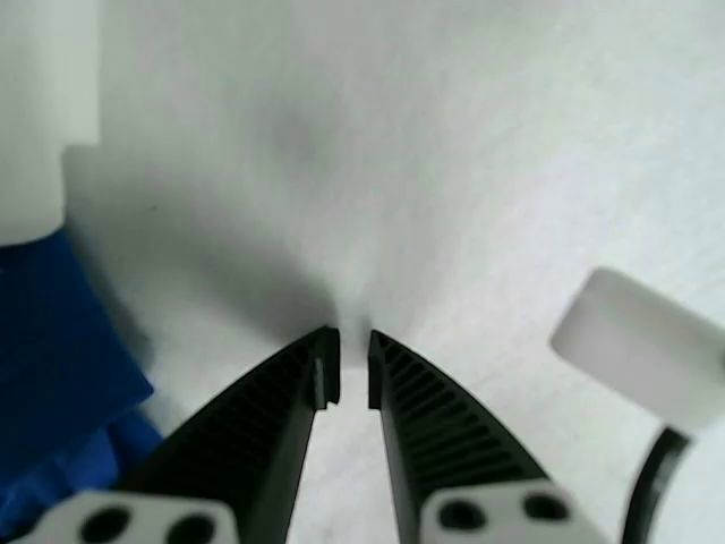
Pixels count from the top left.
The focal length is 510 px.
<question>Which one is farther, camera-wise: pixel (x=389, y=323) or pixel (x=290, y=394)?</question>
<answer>Pixel (x=389, y=323).</answer>
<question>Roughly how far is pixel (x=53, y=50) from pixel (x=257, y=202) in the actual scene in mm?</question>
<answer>About 51 mm.</answer>
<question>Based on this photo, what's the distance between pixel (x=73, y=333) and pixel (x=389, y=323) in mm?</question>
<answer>About 75 mm.</answer>
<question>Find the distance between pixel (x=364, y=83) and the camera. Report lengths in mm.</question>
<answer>About 114 mm.</answer>
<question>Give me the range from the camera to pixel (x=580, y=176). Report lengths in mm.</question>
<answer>About 126 mm.</answer>
